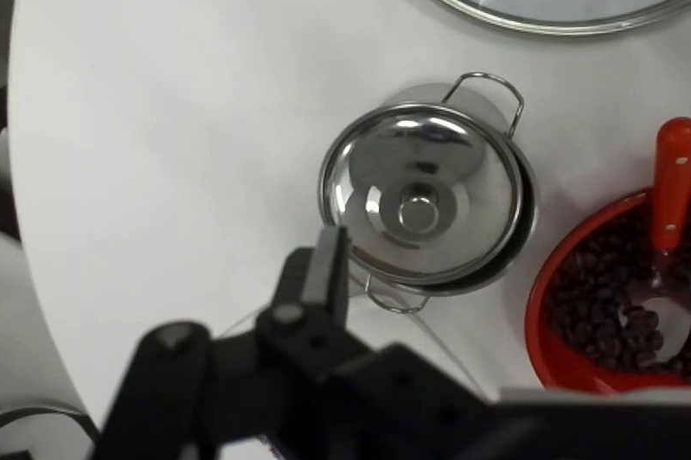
- the spoon distance from viewpoint: 14.2 inches
- the steel lid at (419, 183) span across: 3.6 inches
